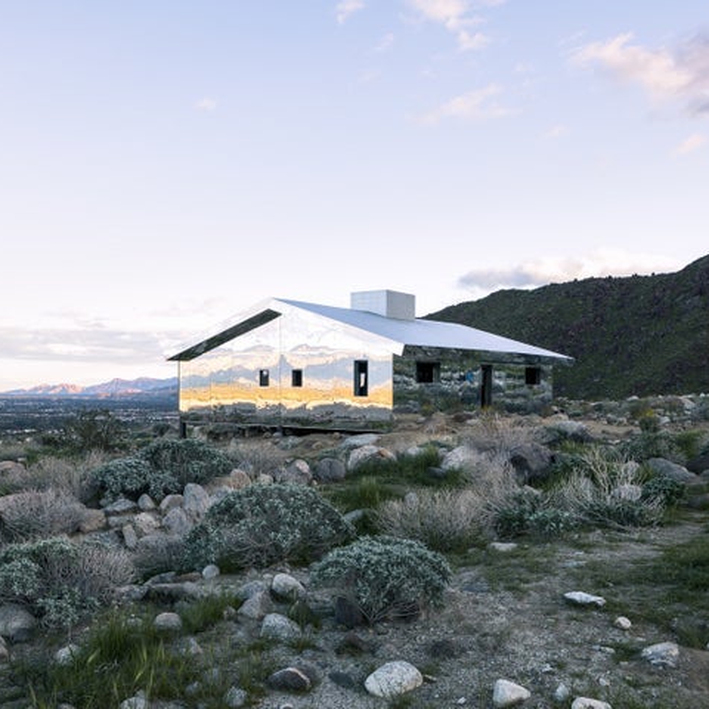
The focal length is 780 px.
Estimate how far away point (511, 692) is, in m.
4.008
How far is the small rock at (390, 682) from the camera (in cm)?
421.5
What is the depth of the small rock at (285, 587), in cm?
580.1
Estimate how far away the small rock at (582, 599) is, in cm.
530.5
